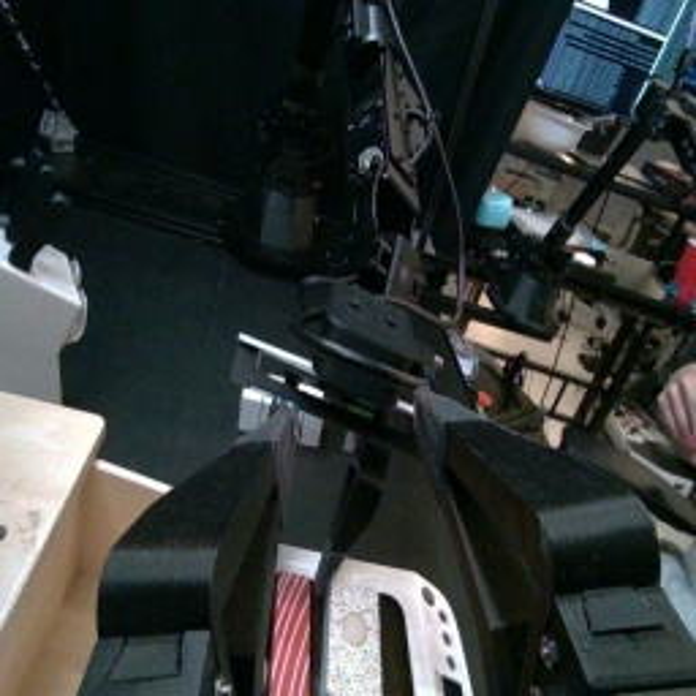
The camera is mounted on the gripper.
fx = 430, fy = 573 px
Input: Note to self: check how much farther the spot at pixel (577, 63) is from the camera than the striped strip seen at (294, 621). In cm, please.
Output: The gap is 83.7 centimeters.
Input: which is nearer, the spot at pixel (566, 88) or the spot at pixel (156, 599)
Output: The spot at pixel (156, 599), by the look of it.
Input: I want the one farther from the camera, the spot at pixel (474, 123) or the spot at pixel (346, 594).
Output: The spot at pixel (474, 123) is farther.
